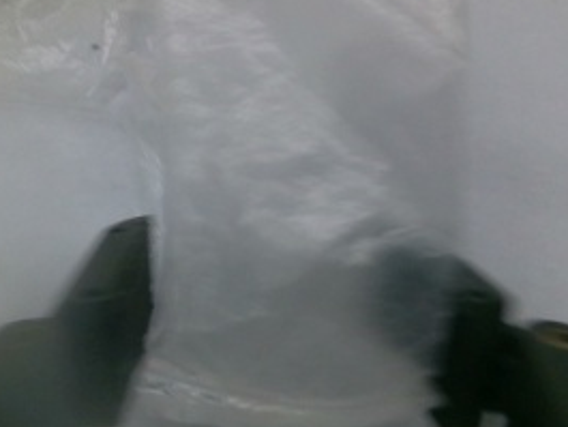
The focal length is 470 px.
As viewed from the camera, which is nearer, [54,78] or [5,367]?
[5,367]

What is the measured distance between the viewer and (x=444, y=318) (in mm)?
86

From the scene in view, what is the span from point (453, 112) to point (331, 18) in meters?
0.058

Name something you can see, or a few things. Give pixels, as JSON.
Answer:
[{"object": "bag", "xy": [281, 256]}]

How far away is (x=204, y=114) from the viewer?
6.28 inches

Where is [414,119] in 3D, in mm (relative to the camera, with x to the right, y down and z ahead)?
(45, -33, 170)

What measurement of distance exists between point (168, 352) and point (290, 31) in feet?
0.420

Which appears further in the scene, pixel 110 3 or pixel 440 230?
pixel 110 3

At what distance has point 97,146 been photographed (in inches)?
5.96

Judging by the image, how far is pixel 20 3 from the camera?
0.170 m

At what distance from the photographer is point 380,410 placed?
0.097m

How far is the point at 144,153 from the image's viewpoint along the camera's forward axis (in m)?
0.152

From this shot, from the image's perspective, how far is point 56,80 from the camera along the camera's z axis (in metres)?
0.161

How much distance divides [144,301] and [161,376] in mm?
26

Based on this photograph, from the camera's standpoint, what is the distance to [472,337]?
0.081 metres

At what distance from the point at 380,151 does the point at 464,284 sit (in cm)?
8.3

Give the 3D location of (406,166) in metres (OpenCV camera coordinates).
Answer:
(0.039, -0.015, 0.158)
